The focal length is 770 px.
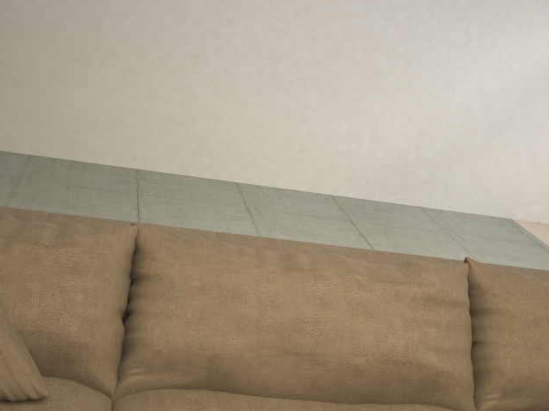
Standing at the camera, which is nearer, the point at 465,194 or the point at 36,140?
the point at 36,140

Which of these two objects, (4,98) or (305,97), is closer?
(4,98)

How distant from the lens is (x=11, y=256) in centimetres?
153

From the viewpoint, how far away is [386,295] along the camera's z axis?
1.71 metres

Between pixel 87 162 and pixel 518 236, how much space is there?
2564mm

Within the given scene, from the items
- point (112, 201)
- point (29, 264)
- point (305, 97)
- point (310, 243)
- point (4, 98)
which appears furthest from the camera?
point (305, 97)

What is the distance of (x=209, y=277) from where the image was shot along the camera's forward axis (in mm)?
1638

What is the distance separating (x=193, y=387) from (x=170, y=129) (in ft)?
9.53

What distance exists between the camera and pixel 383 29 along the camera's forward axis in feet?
14.5

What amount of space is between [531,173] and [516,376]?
11.1 ft

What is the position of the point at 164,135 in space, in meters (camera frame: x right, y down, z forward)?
(-0.63, -0.40, 4.39)

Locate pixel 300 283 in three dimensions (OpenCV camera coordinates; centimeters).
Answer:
(6, 16, 167)

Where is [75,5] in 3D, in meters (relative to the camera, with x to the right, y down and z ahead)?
(-1.08, -1.07, 4.07)

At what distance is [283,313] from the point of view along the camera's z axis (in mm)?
1636

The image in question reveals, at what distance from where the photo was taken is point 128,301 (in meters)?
1.73

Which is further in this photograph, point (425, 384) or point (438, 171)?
point (438, 171)

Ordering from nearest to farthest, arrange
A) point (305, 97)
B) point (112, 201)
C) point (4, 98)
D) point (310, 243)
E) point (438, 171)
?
point (310, 243)
point (112, 201)
point (4, 98)
point (305, 97)
point (438, 171)

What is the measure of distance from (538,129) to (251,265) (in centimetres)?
364

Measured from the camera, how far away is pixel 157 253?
1652mm

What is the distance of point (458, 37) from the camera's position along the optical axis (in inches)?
178

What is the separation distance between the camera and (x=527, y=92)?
4.72m

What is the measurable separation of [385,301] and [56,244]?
0.70 metres

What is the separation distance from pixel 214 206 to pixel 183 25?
3.37ft
